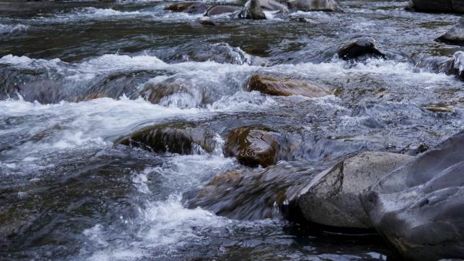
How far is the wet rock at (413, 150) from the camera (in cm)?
485.2
